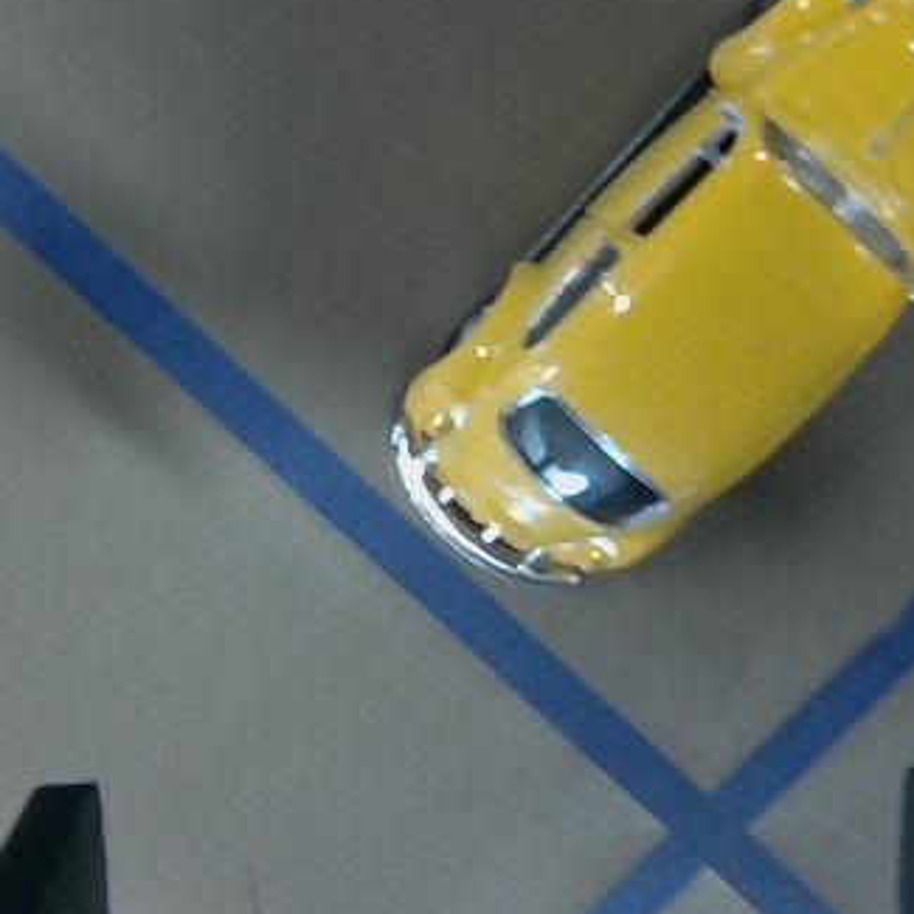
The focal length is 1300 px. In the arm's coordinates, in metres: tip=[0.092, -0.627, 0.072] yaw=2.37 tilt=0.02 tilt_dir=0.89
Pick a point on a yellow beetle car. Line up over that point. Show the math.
Yellow beetle car: pixel (749, 248)
Going straight down, the gripper lands at: (460, 604)
Gap right in the image ≈ 0.041 m
Gap up in the image ≈ 0.066 m
Image right, in the arm's axes = (cos(yaw), sin(yaw)) = (cos(2.37), sin(2.37)) = (-0.717, 0.697)
Image up, in the arm's axes = (-sin(yaw), cos(yaw)) = (-0.697, -0.717)
Move = gap right × image right + gap up × image up = 0.041 × (-0.717, 0.697) + 0.066 × (-0.697, -0.717) = (-0.075, -0.019) m
Target = tip + move = (0.092, -0.627) + (-0.075, -0.019) = (0.017, -0.646) m
Length of the move = √((-0.075)² + (-0.019)²) = 0.077 m
Lined up before moving (within 0.02 m)? 0.077 ≥ 0.02, so no
